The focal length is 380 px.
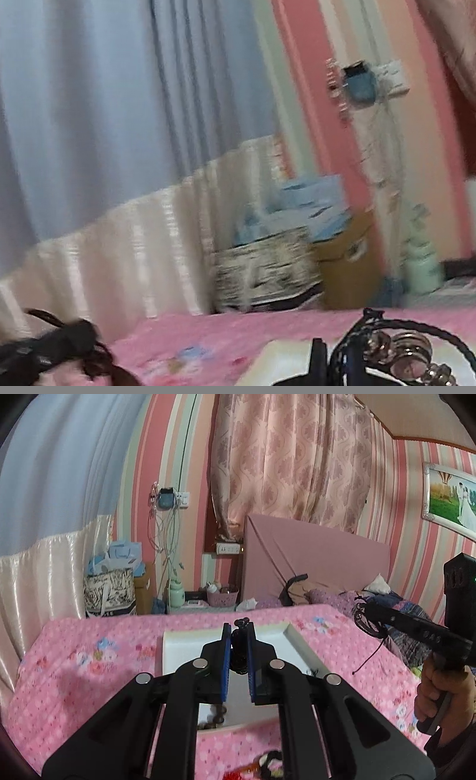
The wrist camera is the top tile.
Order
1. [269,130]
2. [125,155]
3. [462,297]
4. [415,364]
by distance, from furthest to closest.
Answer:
[269,130]
[462,297]
[125,155]
[415,364]

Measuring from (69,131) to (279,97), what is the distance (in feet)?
2.32

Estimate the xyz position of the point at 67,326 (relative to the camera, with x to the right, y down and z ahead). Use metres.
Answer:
(-0.105, 0.073, 0.203)

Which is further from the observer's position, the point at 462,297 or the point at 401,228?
the point at 401,228

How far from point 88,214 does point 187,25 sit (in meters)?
0.49

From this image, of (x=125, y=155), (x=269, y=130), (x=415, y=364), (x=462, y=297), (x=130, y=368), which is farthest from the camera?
(x=269, y=130)

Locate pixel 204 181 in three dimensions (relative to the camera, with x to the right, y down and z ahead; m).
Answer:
(-0.079, -0.028, 0.910)

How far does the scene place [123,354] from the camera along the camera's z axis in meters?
0.63

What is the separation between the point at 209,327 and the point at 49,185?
1.274 feet

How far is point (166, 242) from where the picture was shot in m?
0.79

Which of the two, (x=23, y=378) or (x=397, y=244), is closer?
(x=23, y=378)

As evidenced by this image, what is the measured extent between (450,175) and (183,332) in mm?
812

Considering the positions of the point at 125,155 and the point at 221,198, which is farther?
the point at 221,198

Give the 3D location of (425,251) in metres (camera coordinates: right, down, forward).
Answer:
(0.534, 0.161, 0.998)

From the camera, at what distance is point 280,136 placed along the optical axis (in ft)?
4.04

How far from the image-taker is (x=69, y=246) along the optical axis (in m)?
0.67

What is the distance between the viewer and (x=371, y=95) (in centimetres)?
100.3

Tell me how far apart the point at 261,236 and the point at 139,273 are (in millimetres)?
339

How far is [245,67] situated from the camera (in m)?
1.15

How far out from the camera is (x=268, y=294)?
85.0 centimetres

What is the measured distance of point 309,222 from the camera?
3.317 ft

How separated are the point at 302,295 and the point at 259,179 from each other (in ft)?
1.61

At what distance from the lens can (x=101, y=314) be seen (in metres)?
0.72
